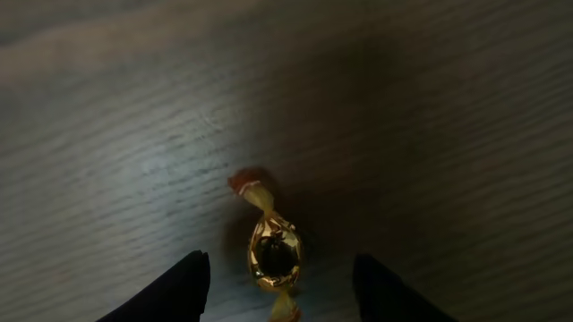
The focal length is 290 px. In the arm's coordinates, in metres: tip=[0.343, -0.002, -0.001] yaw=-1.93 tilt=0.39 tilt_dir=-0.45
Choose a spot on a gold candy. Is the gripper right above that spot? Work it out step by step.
Gold candy: pixel (275, 252)
Going straight down, the gripper lands at: (285, 250)
Gap right in the image ~ -0.003 m
Gap up in the image ~ -0.001 m
Image right, in the arm's axes = (cos(yaw), sin(yaw)) = (cos(-1.93), sin(-1.93)) = (-0.352, -0.936)
Image up, in the arm's axes = (-sin(yaw), cos(yaw)) = (0.936, -0.352)
Move = gap right * image right + gap up * image up = -0.003 * (-0.352, -0.936) + (-0.001) * (0.936, -0.352) = (0.000, 0.003) m
Goal = tip + move = (0.343, -0.002) + (0.000, 0.003) = (0.343, 0.001) m
Length of the move = sqrt(0.000**2 + 0.003**2) = 0.003 m
Lined up (within 0.02 m)? 0.003 < 0.02, so yes
